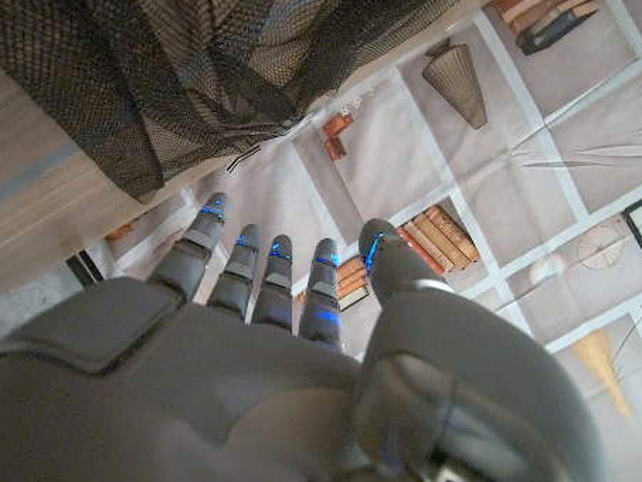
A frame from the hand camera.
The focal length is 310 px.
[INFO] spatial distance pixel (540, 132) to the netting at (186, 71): 524mm
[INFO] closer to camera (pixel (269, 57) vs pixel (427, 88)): pixel (269, 57)
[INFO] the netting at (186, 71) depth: 226mm
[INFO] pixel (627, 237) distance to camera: 537mm
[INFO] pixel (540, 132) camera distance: 523mm
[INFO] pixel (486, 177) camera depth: 524mm
